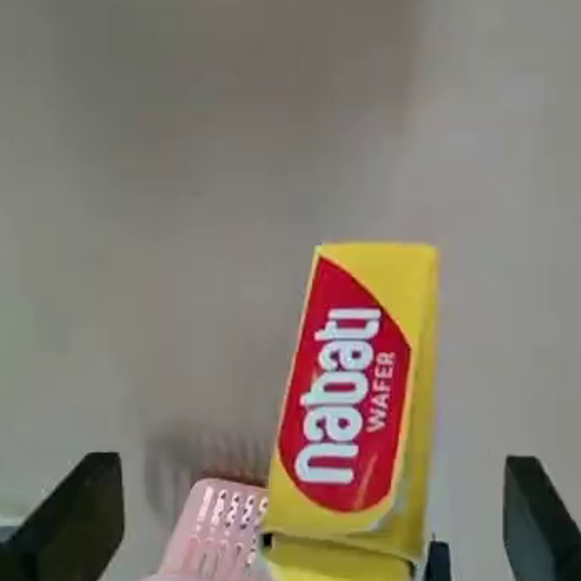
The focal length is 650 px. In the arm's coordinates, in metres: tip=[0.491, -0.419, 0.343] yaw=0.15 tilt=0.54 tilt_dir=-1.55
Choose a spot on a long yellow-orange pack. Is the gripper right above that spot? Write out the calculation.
Long yellow-orange pack: at (351, 463)
Where the gripper would land: (387, 11)
Error right in the picture ≈ 0.006 m (as if seen from straight overhead; perspective puts the point's pixel left of the landing spot)
Error up in the picture ≈ -0.027 m
Picture right, in the arm's axes = (cos(yaw), sin(yaw)) = (cos(0.15), sin(0.15)) = (0.989, 0.149)
Picture up, in the arm's axes = (-sin(yaw), cos(yaw)) = (-0.149, 0.989)
Move = error right · picture right + error up · picture up = 0.006 · (0.989, 0.149) + (-0.027) · (-0.149, 0.989) = (0.010, -0.026) m
Goal = tip + move = (0.491, -0.419) + (0.010, -0.026) = (0.501, -0.445) m
Length of the move = √(0.010² + (-0.026)²) = 0.028 m
Lined up (within 0.02 m)? 0.028 ≥ 0.02, so no
